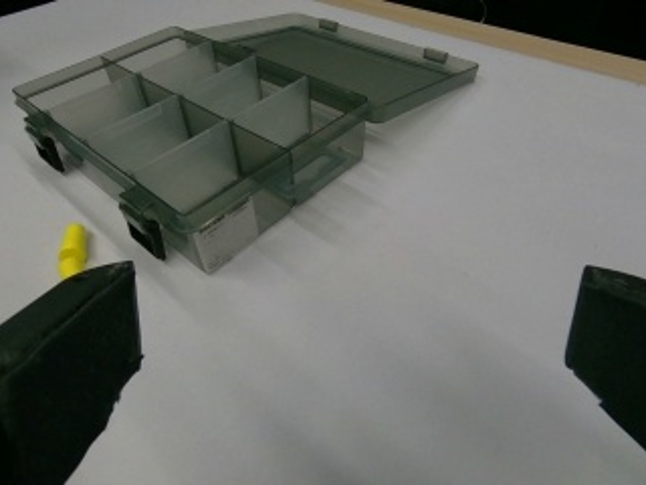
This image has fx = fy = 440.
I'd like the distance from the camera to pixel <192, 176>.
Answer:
The camera is separated from pixel <192, 176> by 9.4 inches.
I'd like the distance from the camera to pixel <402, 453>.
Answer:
The camera is separated from pixel <402, 453> by 6.1 inches.
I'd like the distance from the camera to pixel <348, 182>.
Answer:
The camera is separated from pixel <348, 182> by 10.4 inches.
